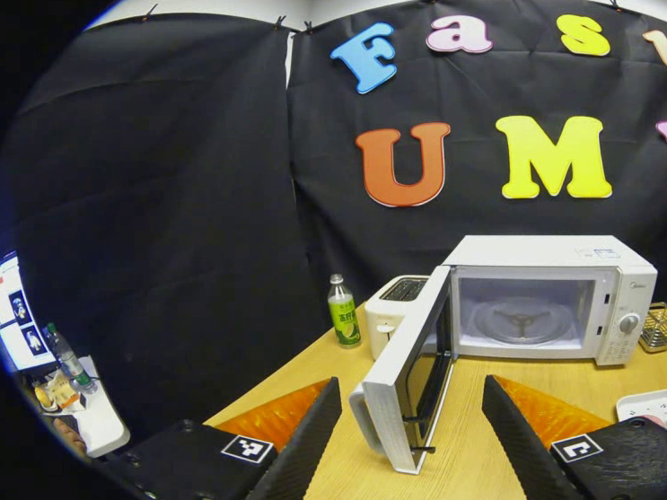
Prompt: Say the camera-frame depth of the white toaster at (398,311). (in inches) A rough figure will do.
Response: The white toaster at (398,311) lies at roughly 20 inches from the camera.

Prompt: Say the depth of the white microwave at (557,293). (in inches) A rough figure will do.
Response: The white microwave at (557,293) lies at roughly 21 inches from the camera.

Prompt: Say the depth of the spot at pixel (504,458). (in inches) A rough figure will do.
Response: The spot at pixel (504,458) lies at roughly 10 inches from the camera.

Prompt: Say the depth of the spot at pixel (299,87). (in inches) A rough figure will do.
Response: The spot at pixel (299,87) lies at roughly 37 inches from the camera.

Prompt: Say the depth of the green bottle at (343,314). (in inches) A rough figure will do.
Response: The green bottle at (343,314) lies at roughly 25 inches from the camera.

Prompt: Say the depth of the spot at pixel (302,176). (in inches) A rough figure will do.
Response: The spot at pixel (302,176) lies at roughly 38 inches from the camera.

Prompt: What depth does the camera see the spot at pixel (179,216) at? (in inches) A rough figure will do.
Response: The distance from the camera to the spot at pixel (179,216) is 31 inches.

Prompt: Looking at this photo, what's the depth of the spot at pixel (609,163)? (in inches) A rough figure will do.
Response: The distance from the camera to the spot at pixel (609,163) is 19 inches.

